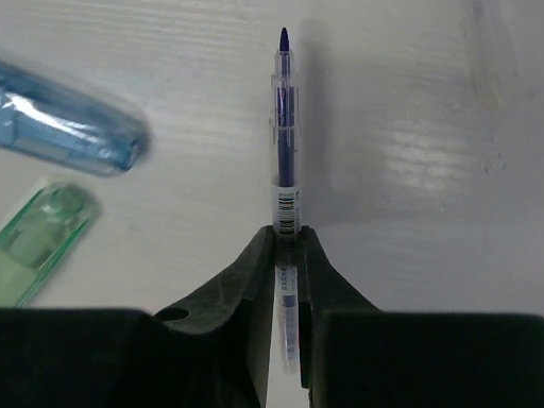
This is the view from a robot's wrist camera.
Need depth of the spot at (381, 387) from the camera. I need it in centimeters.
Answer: It's about 3.1 centimeters away.
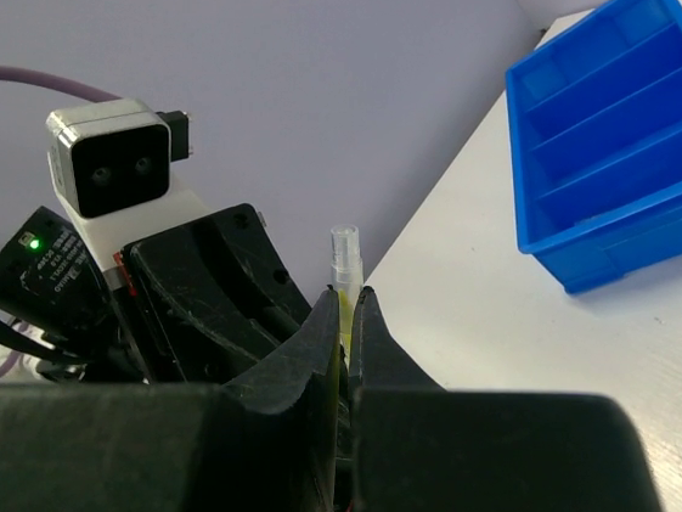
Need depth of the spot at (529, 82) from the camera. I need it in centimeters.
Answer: It's about 62.7 centimeters away.
